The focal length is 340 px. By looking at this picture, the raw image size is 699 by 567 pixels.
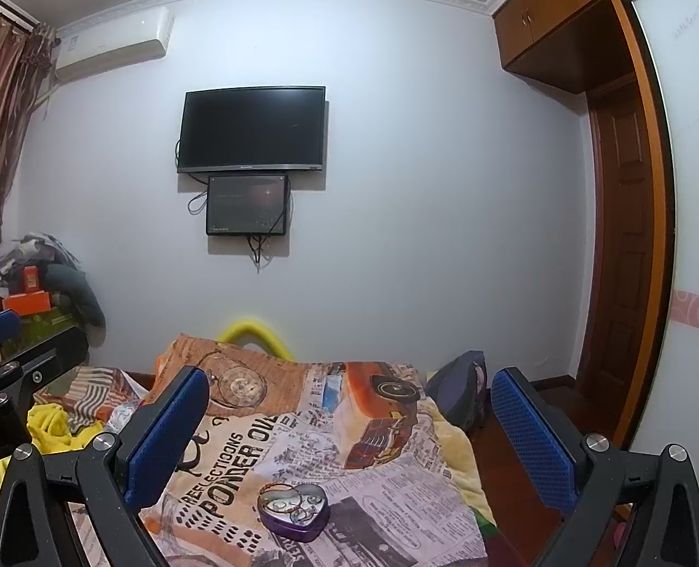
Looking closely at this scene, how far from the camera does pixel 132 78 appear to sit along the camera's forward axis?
1.364 metres

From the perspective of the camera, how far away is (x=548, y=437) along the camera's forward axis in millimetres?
75

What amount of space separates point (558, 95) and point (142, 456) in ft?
8.162

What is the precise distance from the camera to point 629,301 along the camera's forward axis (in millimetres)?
1414

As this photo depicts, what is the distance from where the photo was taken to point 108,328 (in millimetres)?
1550

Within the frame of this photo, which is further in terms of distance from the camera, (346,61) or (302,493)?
(346,61)

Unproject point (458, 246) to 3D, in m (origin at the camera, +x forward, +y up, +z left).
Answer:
(1.700, 0.196, -0.572)

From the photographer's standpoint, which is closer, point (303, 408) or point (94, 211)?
point (303, 408)

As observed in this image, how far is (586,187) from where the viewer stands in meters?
1.741

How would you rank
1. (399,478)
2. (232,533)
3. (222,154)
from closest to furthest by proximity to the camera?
(232,533)
(399,478)
(222,154)

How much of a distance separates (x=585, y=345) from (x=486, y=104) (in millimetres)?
1638

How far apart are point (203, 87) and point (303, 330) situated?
140.7 cm

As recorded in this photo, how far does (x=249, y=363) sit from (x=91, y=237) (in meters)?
1.354

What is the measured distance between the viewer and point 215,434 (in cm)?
54.7

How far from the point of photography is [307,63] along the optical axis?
4.863 feet

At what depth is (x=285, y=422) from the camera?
63.2 centimetres

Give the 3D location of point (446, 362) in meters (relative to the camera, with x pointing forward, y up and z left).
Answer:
(1.787, -0.440, -0.542)

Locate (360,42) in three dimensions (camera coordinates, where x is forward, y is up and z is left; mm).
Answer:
(1490, 1319, -63)

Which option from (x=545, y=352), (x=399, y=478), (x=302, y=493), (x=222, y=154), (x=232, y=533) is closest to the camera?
(x=232, y=533)

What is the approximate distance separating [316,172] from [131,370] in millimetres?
1519

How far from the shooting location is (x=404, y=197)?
163.5 cm

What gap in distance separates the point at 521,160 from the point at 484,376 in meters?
1.226
